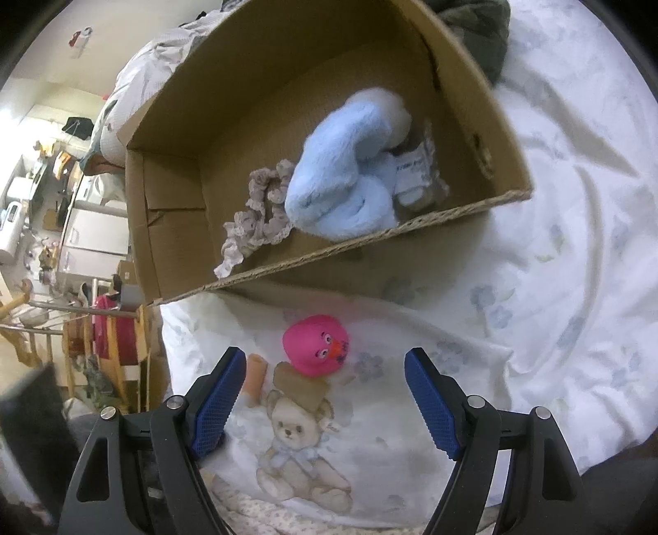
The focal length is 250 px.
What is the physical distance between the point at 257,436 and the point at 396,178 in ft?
0.85

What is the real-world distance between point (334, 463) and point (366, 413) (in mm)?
57

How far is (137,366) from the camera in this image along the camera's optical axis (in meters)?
1.23

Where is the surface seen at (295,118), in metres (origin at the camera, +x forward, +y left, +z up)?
(0.193, 0.029, 0.152)

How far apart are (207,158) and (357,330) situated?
268 mm

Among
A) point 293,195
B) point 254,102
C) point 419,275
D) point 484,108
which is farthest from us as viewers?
point 254,102

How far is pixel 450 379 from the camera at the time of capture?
8.4 cm

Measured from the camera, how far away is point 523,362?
112 millimetres

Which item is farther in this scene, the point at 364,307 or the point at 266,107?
the point at 266,107

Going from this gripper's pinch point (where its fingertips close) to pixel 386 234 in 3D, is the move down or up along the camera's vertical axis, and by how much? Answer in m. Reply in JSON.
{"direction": "up", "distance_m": 0.054}

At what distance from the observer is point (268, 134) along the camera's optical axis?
0.21 meters

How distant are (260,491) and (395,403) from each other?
0.669ft

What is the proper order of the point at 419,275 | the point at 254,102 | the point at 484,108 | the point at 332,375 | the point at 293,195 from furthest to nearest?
the point at 254,102 > the point at 332,375 > the point at 419,275 > the point at 293,195 > the point at 484,108

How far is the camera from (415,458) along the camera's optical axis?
140mm

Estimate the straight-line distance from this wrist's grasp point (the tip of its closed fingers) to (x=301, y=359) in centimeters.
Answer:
4.0

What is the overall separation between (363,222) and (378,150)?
4.7cm

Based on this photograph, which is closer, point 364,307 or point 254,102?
point 364,307

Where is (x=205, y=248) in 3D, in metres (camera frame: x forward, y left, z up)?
(0.266, 0.141, 0.043)

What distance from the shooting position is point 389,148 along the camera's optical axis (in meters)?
0.15

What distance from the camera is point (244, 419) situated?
0.23m

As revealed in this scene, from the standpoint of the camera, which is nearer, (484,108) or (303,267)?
(484,108)

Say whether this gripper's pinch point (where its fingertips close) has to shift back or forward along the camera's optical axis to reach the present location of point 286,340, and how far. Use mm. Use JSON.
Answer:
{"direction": "forward", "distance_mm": 36}

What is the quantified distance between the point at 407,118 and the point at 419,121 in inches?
0.85

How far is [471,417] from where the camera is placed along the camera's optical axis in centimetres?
6.4

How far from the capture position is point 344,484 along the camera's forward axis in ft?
0.54

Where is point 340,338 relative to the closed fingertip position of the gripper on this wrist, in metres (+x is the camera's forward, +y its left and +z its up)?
(0.039, -0.008, 0.001)

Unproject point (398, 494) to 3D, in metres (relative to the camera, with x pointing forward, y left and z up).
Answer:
(0.140, -0.055, -0.161)
